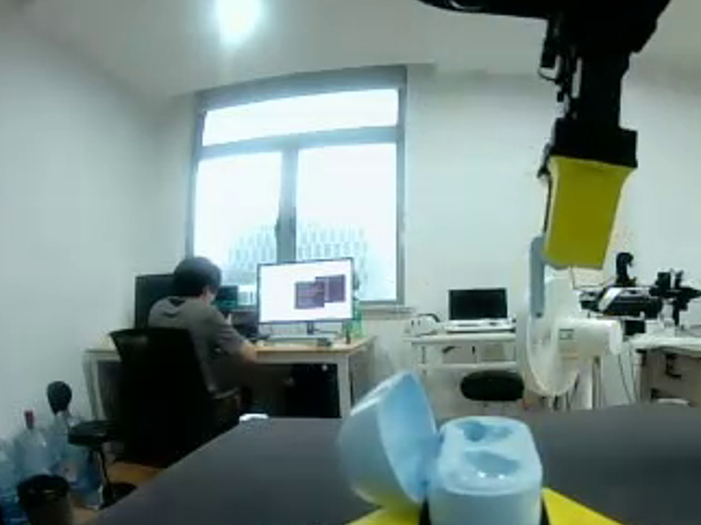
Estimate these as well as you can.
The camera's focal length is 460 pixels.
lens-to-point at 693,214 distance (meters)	2.3
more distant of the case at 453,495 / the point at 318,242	point at 318,242
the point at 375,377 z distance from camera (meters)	2.7
